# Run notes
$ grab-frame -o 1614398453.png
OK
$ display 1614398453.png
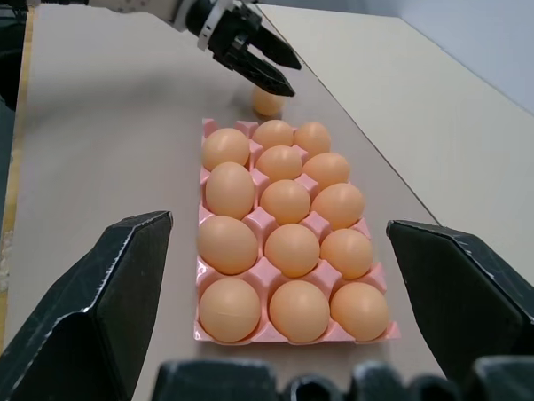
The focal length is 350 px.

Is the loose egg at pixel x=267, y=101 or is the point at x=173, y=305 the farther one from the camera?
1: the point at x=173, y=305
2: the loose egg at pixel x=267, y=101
2: the loose egg at pixel x=267, y=101
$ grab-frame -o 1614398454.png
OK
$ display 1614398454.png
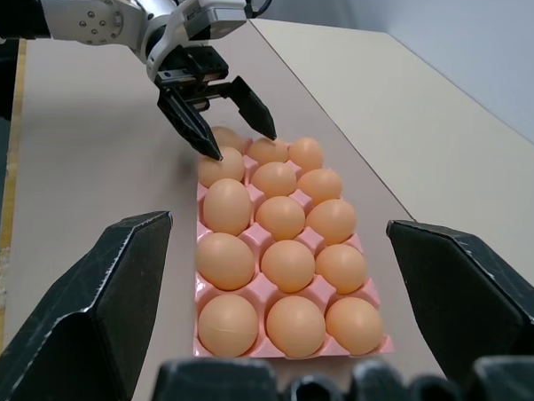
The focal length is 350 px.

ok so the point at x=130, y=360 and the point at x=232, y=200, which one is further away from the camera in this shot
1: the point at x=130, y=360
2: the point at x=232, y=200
2: the point at x=232, y=200
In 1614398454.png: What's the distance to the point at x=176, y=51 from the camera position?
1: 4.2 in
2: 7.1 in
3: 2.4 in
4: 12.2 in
4: 12.2 in
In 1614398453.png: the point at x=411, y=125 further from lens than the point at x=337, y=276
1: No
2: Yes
2: Yes
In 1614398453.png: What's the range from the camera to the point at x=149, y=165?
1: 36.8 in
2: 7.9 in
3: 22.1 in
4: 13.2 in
4: 13.2 in
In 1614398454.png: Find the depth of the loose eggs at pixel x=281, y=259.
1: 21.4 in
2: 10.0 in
2: 10.0 in
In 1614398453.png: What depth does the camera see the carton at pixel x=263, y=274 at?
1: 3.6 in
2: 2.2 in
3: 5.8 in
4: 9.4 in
4: 9.4 in
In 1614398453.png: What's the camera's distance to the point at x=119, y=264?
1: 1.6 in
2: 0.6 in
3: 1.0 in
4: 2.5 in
4: 2.5 in
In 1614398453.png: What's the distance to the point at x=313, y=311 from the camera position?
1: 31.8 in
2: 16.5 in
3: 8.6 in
3: 8.6 in
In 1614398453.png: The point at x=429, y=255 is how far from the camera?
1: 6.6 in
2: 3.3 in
2: 3.3 in
